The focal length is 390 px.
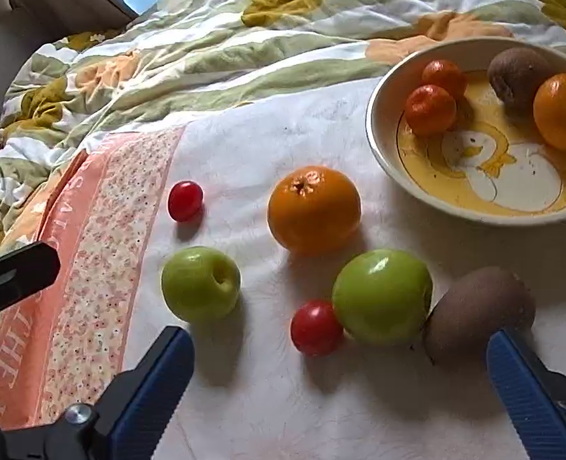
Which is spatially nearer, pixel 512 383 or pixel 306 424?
pixel 512 383

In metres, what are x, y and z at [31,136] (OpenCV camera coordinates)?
(-0.732, -0.258, 0.929)

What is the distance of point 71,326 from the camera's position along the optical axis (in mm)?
324

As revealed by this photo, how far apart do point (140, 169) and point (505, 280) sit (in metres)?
0.367

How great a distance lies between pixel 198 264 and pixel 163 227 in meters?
0.115

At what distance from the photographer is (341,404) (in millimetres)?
207

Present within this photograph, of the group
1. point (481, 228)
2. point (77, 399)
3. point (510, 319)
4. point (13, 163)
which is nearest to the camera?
point (510, 319)

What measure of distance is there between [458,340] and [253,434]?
0.134 meters

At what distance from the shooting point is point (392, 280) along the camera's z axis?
0.613 ft

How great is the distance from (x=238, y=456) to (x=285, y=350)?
0.075m

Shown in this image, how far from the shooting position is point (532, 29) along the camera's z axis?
535 millimetres

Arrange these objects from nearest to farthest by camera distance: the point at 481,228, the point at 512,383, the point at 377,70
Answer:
the point at 512,383 → the point at 481,228 → the point at 377,70

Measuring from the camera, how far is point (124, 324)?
30.0 cm

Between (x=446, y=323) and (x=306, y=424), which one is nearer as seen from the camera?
(x=446, y=323)

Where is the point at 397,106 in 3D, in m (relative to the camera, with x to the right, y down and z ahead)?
(0.091, -0.100, 0.294)

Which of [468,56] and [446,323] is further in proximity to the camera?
[468,56]

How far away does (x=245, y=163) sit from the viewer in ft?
1.135

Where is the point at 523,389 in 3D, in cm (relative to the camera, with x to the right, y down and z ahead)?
(5.8, 4.0, 7.7)

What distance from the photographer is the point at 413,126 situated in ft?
0.888

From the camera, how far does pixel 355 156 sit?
30.3 centimetres

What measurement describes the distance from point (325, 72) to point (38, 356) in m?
0.617

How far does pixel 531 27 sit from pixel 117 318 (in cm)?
77.4

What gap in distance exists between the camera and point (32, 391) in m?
0.300
